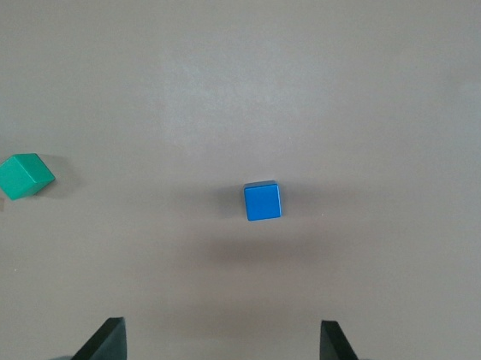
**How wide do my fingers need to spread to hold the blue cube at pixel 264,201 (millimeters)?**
roughly 50 mm

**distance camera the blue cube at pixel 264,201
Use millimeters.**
Looks like 478 mm.

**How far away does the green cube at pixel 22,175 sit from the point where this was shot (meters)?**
The camera is 0.469 m from the green cube at pixel 22,175.

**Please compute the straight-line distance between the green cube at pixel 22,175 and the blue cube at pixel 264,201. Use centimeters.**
Best guess: 34.7 cm.

